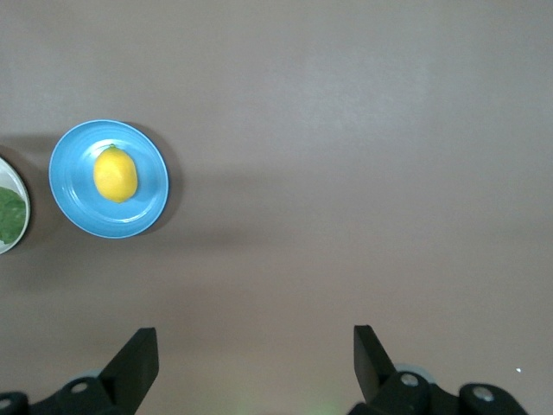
Question: The lemon width? No need to be exact.
Answer: 7 cm

Question: check: width of the blue plate < 30 cm?
Answer: yes

